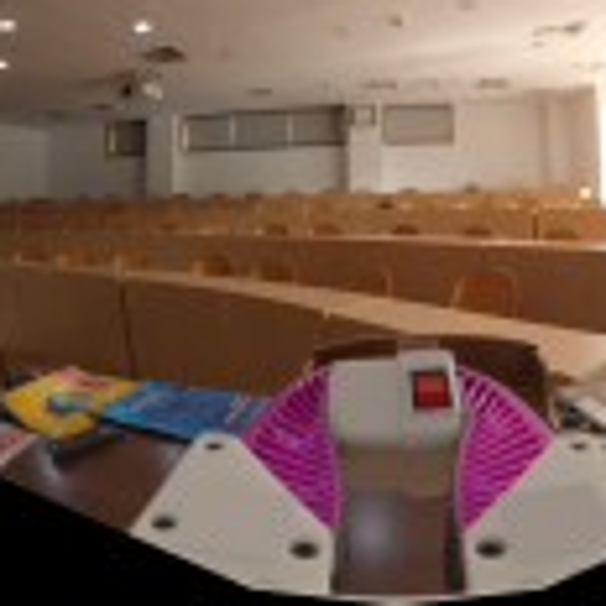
**I'd like the distance from the camera to pixel (587, 373). [cm]**
111 cm

**depth of pixel (451, 107)
[cm]**
640 cm

**How much further away from here is pixel (117, 222) than pixel (535, 216) (cm)?**
225 cm

**delta depth pixel (164, 222) vs pixel (509, 295) (cm)?**
333 cm

**Is pixel (514, 86) in excess of 300 cm from the lens?**
Yes

**I'd like to know the distance between pixel (451, 107) and pixel (164, 222). [cm]**
466 cm

